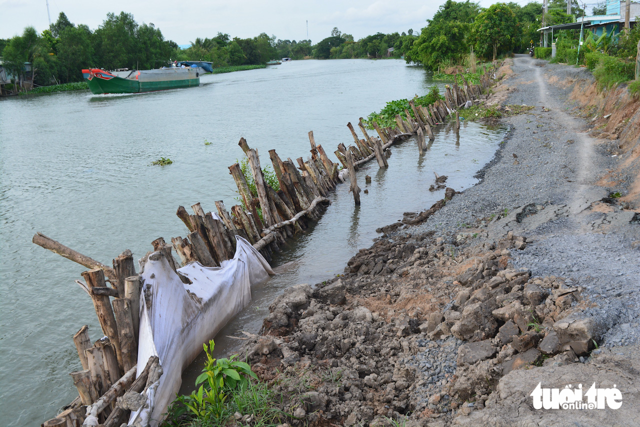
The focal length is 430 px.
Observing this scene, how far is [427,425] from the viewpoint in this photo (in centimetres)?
416

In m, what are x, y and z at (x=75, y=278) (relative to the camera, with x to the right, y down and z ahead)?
(-5.83, 1.54, 10.24)

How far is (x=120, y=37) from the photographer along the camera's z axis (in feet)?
261

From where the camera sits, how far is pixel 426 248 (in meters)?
8.84

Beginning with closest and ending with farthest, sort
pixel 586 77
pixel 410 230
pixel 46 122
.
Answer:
pixel 410 230, pixel 586 77, pixel 46 122

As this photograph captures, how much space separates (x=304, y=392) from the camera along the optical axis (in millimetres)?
4832

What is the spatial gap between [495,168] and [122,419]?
14.4 m

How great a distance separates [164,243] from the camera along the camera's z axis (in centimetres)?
673

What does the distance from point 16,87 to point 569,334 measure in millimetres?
76953

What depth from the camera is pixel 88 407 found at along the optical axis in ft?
14.6

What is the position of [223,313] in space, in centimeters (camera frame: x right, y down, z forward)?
(-166, 171, 739)

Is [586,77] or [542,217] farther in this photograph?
[586,77]

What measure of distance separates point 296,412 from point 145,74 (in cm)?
6899

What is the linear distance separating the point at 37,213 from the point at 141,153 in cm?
946

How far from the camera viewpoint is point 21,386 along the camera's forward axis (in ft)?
22.1

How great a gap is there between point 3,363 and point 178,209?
3.88 metres

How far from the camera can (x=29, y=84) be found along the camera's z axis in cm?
6444

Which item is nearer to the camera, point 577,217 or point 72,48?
point 577,217

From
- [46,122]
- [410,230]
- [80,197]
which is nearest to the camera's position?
[410,230]

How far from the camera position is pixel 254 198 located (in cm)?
1083

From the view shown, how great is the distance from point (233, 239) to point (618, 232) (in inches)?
273

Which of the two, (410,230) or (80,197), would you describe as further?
(80,197)

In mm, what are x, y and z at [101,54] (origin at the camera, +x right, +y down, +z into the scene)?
(-40333, -29384, 79312)
